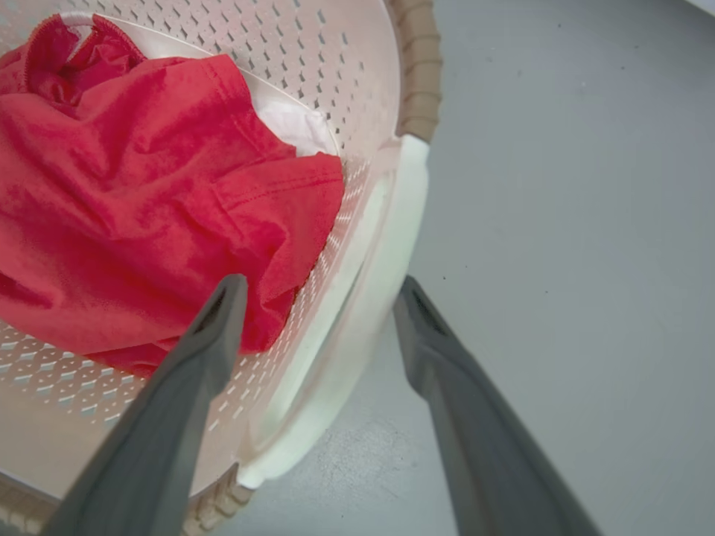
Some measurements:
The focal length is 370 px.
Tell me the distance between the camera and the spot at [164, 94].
194 millimeters from the camera.

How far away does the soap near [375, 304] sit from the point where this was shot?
I can't tell, because I don't see any soap.

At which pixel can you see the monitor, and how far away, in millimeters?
I can't tell, because I don't see any monitor.

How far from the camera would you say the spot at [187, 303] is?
About 193 millimeters.

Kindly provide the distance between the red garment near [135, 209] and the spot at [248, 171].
Straight line: 63 millimeters.

